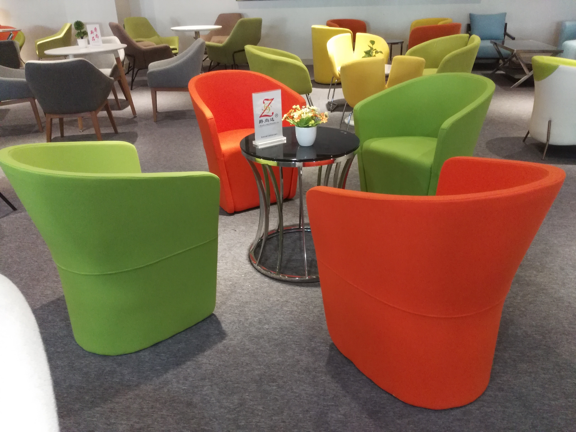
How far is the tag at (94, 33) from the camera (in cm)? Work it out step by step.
Edges: (92, 24), (96, 45)
Physical span: about 22.3 cm
Apparent span = sqrt((96 - 92)^2 + (45 - 24)^2) = 21 px
Focal length: about 470 px
Depth = focal length * physical span / apparent span = 470 * 22.3 / 21 = 499.1 cm
